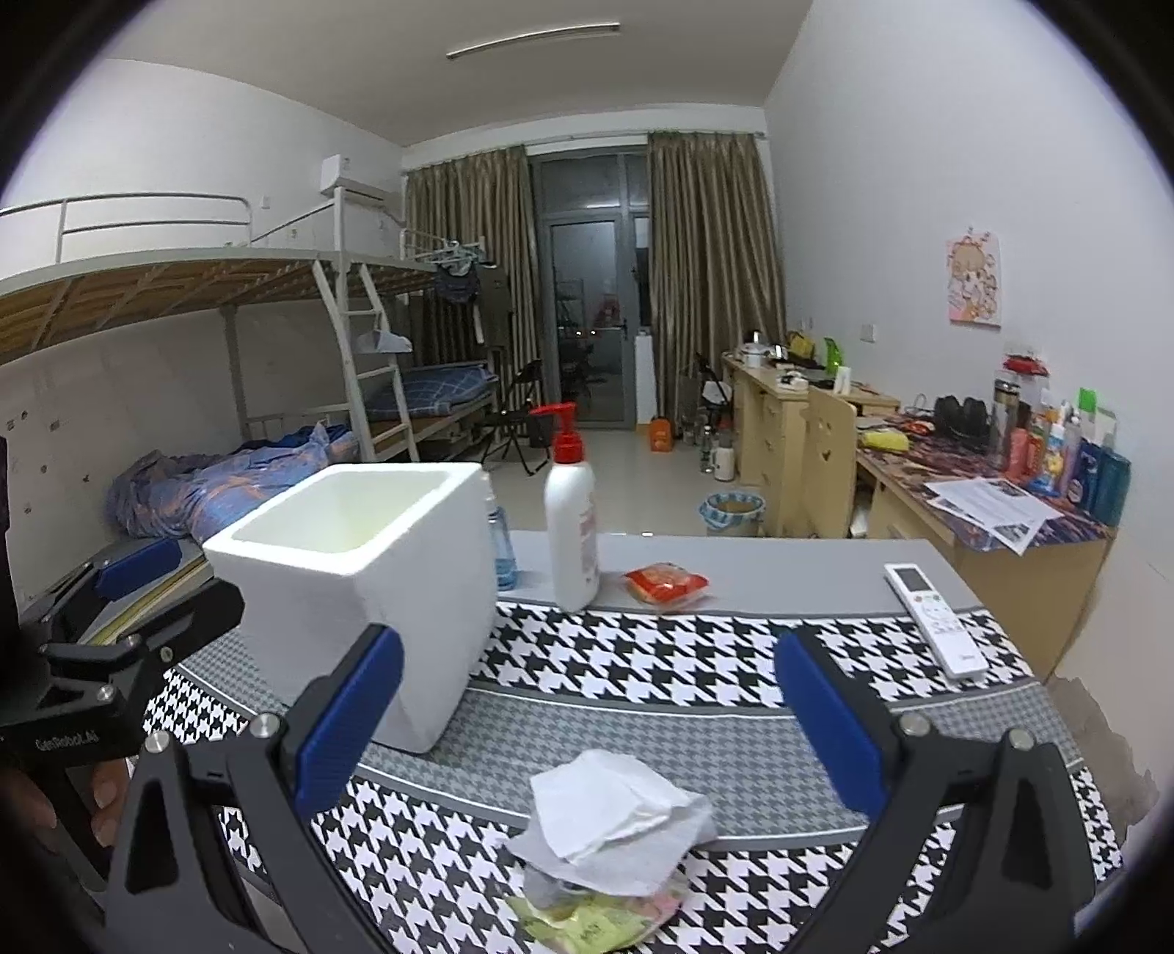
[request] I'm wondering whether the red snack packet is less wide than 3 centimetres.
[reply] No
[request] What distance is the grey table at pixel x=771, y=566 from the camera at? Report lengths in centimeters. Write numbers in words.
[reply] Forty-nine centimetres
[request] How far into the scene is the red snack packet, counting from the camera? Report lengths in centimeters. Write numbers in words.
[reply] Forty-three centimetres
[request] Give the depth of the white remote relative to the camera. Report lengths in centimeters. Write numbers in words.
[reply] Thirty-three centimetres
